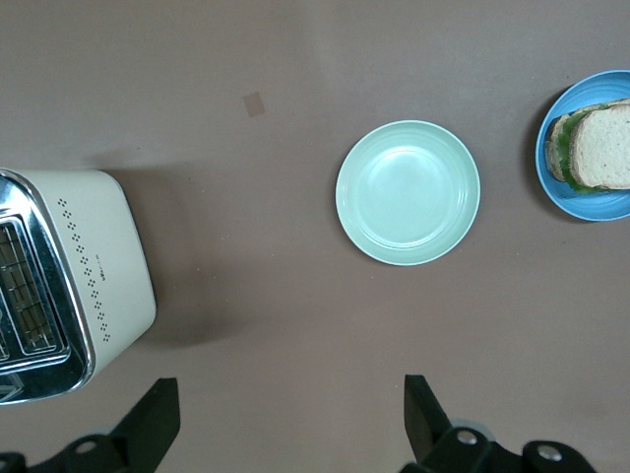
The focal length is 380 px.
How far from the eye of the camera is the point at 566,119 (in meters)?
0.507

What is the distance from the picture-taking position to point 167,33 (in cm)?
51.5

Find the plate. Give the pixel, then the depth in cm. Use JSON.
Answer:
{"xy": [592, 207], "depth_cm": 53.8}

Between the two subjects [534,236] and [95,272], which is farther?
[534,236]

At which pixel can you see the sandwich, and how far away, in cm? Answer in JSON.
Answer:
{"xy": [602, 148], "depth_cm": 47.2}

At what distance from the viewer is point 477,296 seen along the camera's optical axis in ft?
1.892

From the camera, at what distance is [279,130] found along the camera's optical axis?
0.537 m

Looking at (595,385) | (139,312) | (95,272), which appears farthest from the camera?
(595,385)

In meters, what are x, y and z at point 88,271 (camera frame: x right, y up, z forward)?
(-0.257, -0.034, 0.423)

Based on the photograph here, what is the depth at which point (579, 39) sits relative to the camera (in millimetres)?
511

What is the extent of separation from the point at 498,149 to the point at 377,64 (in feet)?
0.682

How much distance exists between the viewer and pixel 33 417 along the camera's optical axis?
62.1cm

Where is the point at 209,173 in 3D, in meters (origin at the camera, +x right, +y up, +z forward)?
(-0.157, 0.096, 0.549)

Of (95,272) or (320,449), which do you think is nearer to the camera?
(95,272)

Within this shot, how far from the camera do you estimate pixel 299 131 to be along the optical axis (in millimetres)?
536

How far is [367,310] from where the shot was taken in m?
0.584

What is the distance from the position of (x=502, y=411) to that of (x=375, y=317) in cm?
26.4

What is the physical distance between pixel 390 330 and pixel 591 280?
311 millimetres

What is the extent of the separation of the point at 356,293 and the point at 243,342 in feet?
0.633
